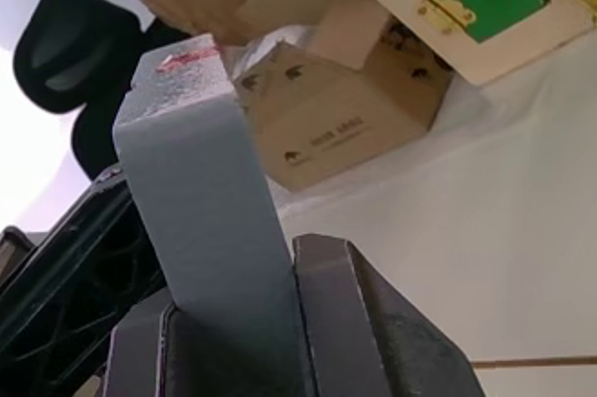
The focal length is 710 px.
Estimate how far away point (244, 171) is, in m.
0.085
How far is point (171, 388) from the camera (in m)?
0.074
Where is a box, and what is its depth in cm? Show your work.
Location: (347, 89)
Edge pixels: (311, 27), (375, 155)
Size in pixels = √((375 - 311)² + (155 - 27)²) = 143 px
Real size ≈ 9.9 cm
Depth = focal length × real size / size in pixels = 710 × 9.9 / 143 = 49.2 cm
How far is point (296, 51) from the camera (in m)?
0.454
